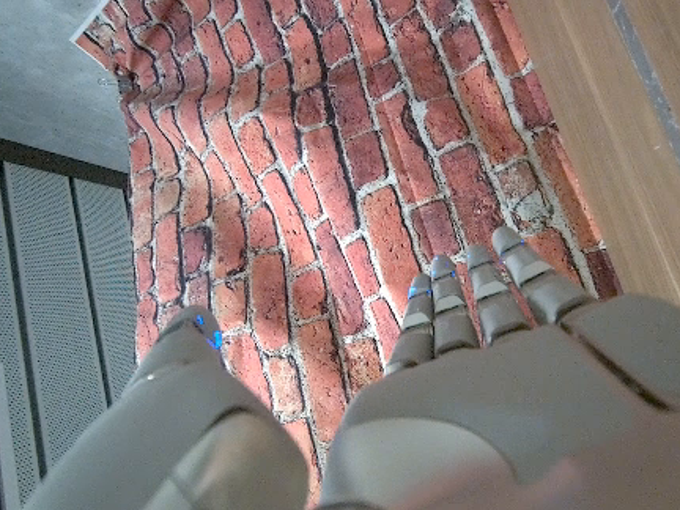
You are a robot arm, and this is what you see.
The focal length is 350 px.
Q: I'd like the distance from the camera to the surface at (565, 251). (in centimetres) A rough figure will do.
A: It's roughly 44 cm from the lens.
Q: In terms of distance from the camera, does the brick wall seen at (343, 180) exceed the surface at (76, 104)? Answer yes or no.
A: no
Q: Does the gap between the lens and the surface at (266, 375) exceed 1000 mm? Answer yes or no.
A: no
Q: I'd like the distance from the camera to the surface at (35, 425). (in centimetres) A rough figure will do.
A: It's 119 cm away.
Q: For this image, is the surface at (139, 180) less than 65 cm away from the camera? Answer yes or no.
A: no
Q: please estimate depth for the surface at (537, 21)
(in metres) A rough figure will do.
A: Roughly 0.42 m from the viewpoint.
